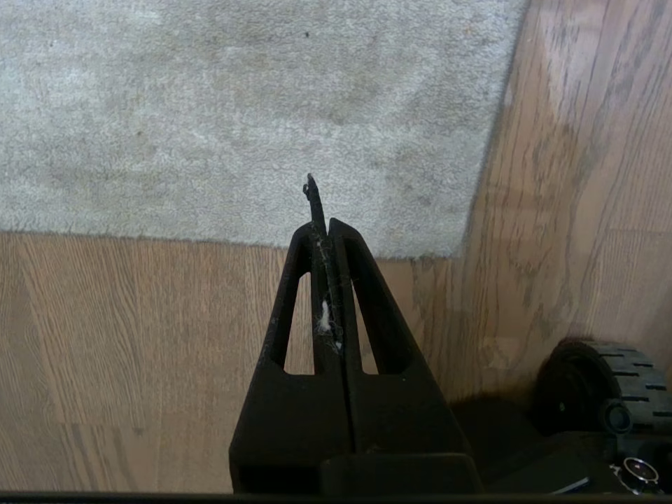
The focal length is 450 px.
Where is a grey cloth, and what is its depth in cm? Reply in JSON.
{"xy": [122, 117], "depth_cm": 42.9}
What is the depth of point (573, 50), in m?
0.40
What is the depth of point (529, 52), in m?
0.40
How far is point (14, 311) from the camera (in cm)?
54.4
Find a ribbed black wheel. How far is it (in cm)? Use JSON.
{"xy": [596, 373], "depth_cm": 45.9}
